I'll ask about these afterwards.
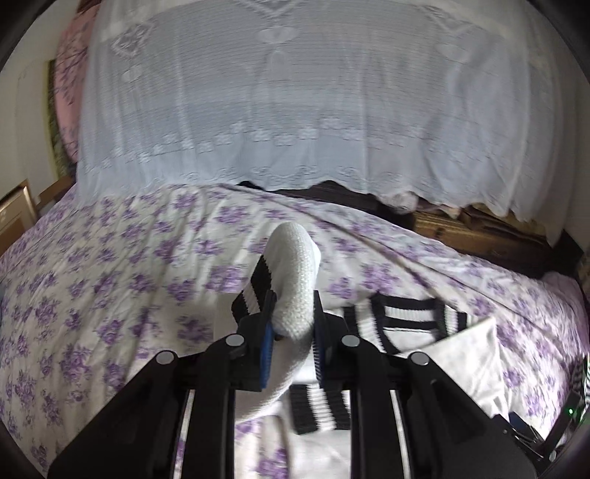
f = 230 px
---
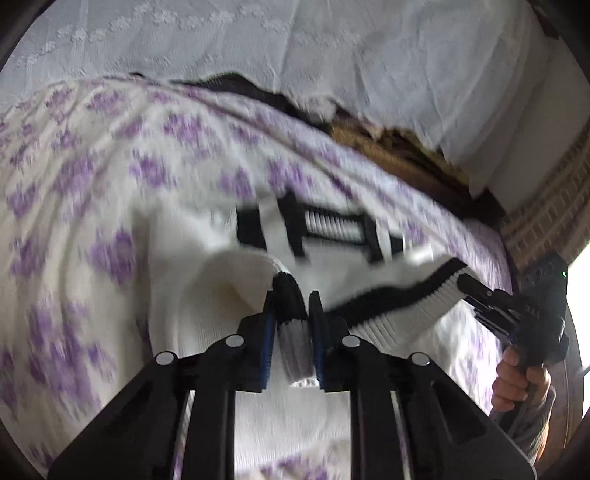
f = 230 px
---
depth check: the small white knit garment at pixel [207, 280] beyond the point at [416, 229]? No.
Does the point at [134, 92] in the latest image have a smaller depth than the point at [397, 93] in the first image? Yes.
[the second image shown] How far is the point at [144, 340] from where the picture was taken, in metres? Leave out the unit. 0.115
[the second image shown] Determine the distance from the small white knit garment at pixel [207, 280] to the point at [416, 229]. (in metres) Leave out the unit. 0.342
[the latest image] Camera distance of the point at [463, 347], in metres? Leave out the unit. 0.249
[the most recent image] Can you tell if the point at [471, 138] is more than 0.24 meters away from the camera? Yes.
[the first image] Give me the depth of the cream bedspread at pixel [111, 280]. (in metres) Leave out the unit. 0.309
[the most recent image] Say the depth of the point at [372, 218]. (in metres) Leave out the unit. 0.308
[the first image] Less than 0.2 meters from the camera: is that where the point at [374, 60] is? No.
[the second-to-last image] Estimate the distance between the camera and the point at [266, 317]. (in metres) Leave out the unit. 0.091
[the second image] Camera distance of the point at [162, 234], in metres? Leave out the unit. 0.143
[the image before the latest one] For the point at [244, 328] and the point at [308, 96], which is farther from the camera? point at [308, 96]
